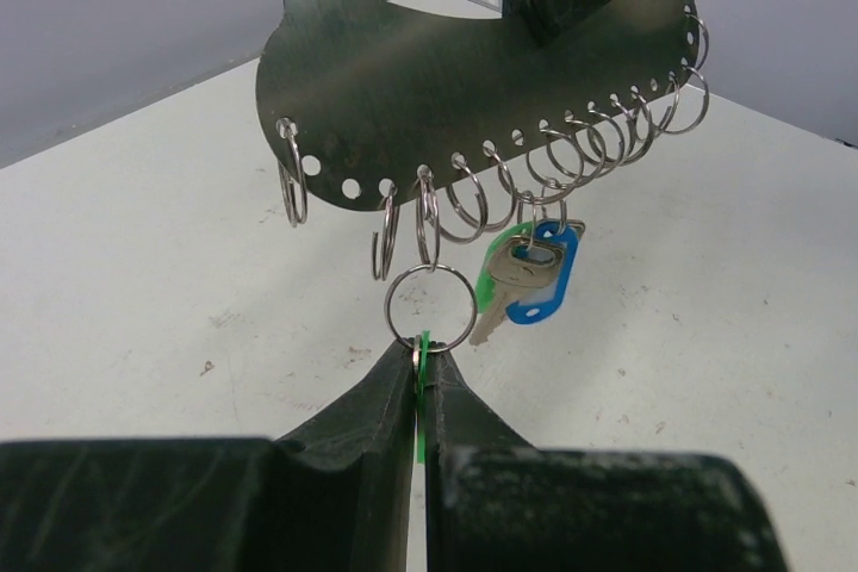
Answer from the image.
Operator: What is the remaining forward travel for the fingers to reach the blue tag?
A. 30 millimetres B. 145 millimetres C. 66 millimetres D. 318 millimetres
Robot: A
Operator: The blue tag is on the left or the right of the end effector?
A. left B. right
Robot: B
